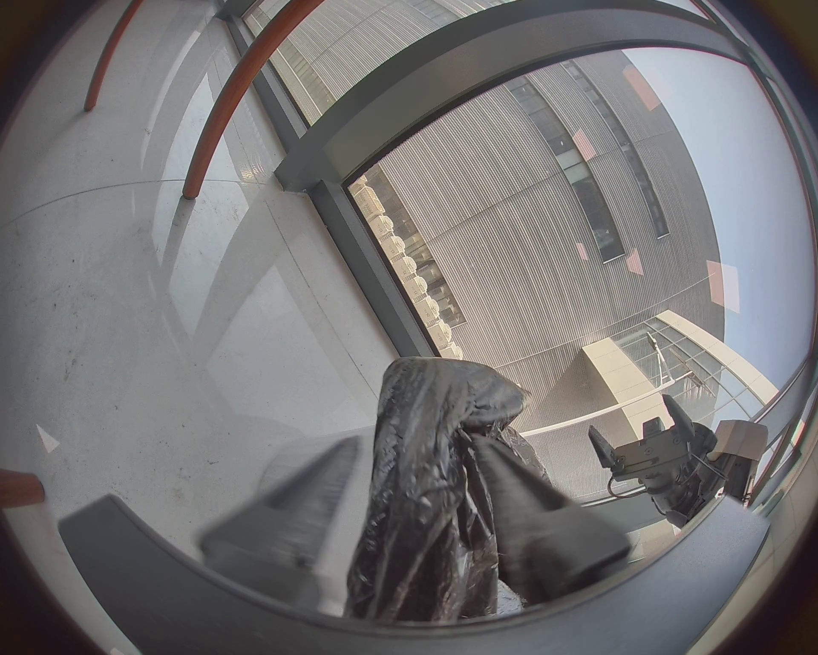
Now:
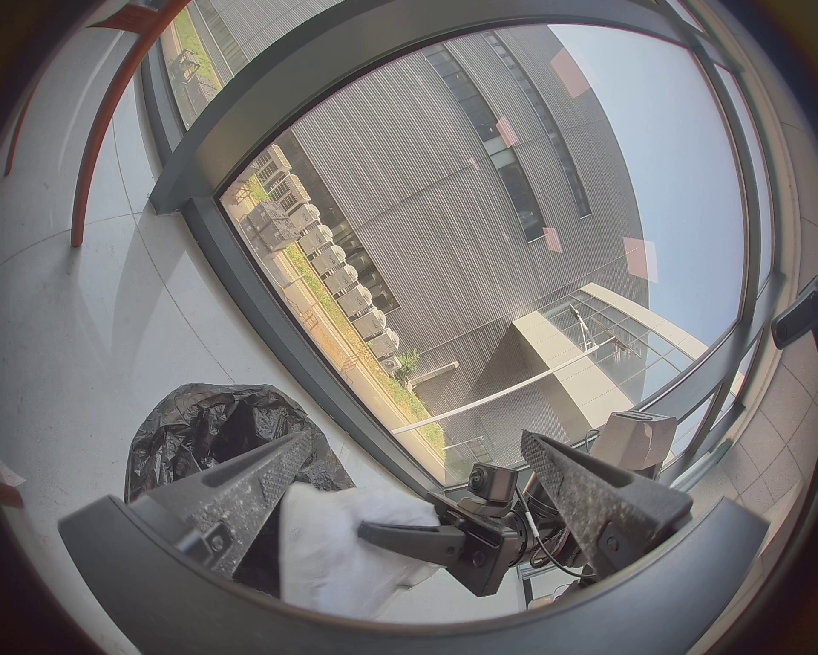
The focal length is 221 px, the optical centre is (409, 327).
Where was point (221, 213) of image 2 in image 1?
[349, 201]
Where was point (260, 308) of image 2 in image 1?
[393, 303]
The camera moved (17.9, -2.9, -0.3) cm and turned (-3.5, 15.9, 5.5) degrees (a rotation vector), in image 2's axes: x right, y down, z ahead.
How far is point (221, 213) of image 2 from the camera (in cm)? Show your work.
Match in image 1: (349, 201)
Lens distortion: too large to triangulate
Estimated depth ≈ 42.9 cm
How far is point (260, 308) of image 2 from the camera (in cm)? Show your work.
Match in image 1: (393, 303)
Lens distortion: too large to triangulate
Estimated depth ≈ 47.4 cm
